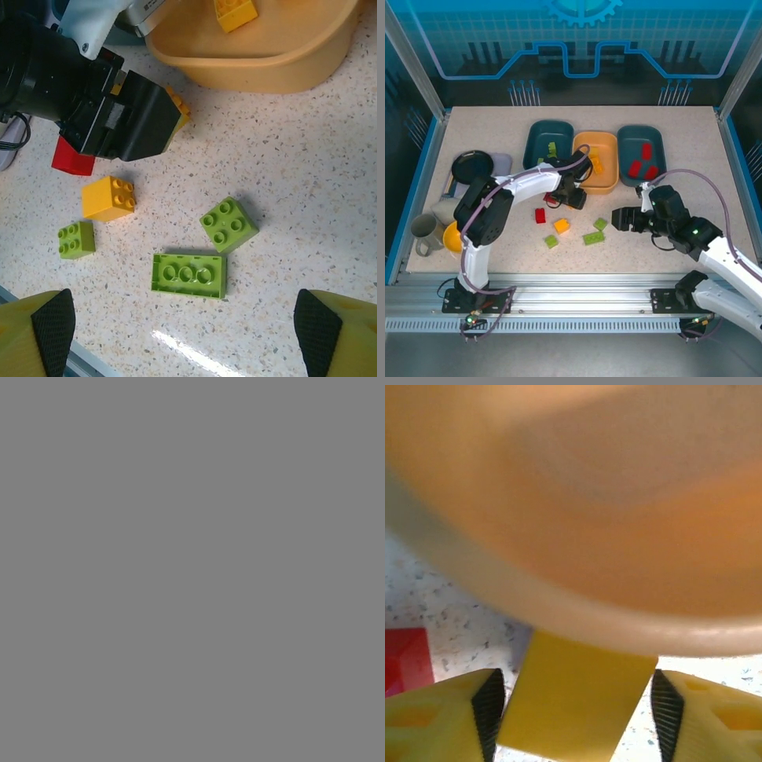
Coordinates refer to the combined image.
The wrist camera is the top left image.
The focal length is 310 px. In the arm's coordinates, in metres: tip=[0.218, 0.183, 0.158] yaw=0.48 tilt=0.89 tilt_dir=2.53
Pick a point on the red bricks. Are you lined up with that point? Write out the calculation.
Red bricks: pixel (72, 160)
Where the gripper would land, going straight down: (289, 293)
Error right in the image ~ -0.201 m
Error up in the image ~ 0.136 m
Image right, in the arm's axes = (cos(yaw), sin(yaw)) = (cos(0.48), sin(0.48)) = (0.887, 0.462)
Image up, in the arm's axes = (-sin(yaw), cos(yaw)) = (-0.462, 0.887)
Move = error right * image right + error up * image up = -0.201 * (0.887, 0.462) + 0.136 * (-0.462, 0.887) = (-0.241, 0.028) m
New position = tip + move = (0.218, 0.183) + (-0.241, 0.028) = (-0.023, 0.211) m
Length of the move = sqrt((-0.241)**2 + 0.028**2) = 0.243 m
Lined up (within 0.02 m)? 0.243 >= 0.02, so no
